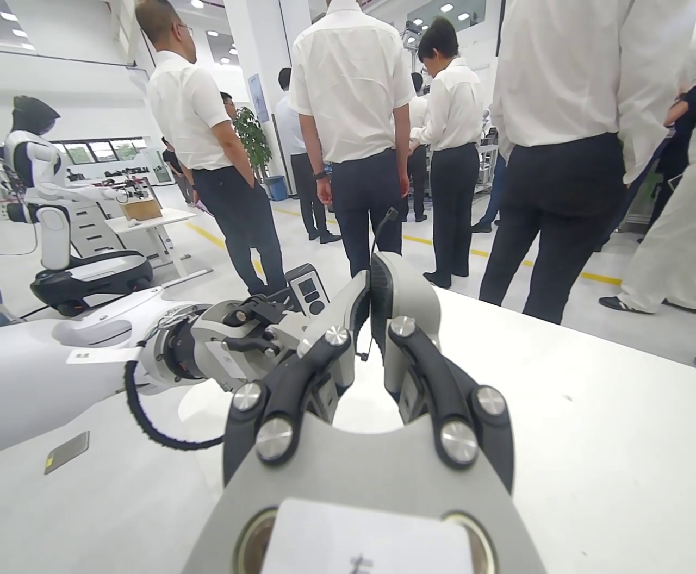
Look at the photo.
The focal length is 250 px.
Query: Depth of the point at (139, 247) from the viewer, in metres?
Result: 2.771 metres
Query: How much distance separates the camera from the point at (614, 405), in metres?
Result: 0.363 metres
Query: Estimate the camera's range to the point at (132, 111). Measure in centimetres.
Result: 503.5 centimetres
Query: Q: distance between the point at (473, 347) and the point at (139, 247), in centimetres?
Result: 366.3 centimetres
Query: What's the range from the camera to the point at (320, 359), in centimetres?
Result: 7.6 centimetres
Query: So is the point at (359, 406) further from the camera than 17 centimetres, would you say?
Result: yes
